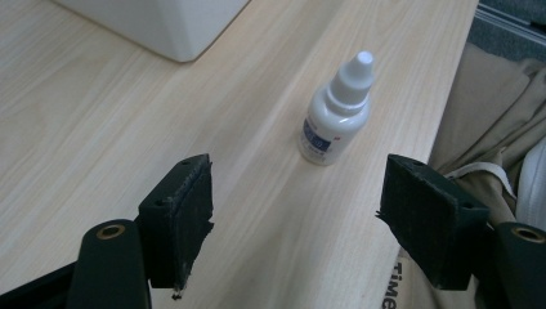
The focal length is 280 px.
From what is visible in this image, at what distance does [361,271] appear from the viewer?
0.539ft

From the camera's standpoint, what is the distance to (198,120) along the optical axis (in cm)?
19.2

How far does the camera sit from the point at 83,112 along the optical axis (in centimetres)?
18.9

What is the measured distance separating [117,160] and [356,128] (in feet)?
0.483

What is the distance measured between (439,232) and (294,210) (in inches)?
4.23

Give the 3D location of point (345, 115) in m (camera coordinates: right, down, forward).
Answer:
(0.035, -0.019, 0.136)

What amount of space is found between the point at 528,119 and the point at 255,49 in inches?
12.74

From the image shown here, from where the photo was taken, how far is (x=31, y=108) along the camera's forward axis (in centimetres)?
18.8

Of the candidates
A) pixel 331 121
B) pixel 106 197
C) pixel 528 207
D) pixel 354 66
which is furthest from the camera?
pixel 528 207

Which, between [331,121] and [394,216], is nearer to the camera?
[394,216]

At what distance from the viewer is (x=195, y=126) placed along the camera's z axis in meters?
0.190

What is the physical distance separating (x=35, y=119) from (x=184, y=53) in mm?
108

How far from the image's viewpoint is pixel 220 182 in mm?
177

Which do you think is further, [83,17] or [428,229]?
[83,17]

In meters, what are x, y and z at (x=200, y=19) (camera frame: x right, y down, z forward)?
(-0.047, -0.088, 0.181)

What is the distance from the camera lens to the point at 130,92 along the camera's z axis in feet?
0.646

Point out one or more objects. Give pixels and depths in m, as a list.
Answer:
- small white dropper bottle (335, 112): 0.137 m

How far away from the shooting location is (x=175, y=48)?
0.187 meters
